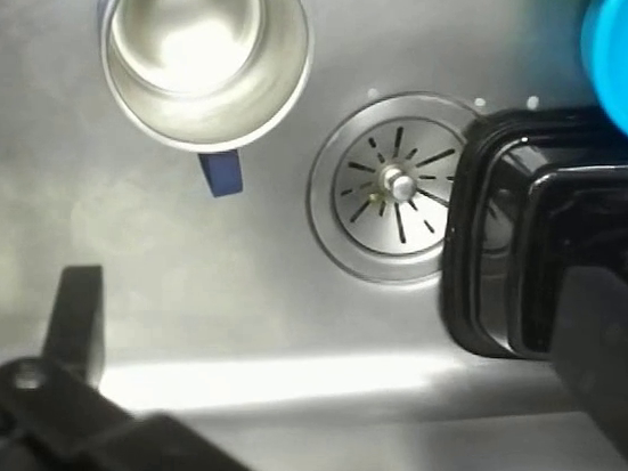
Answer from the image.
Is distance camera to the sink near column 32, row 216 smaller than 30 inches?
Yes
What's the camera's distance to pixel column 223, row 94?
16.6 inches
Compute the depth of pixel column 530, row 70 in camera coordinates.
18.5 inches
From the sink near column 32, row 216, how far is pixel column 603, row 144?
12.0 inches
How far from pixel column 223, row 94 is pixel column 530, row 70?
6.6 inches
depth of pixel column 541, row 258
18.2 inches
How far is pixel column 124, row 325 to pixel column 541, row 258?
9.1 inches
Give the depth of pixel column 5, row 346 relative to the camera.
18.2 inches
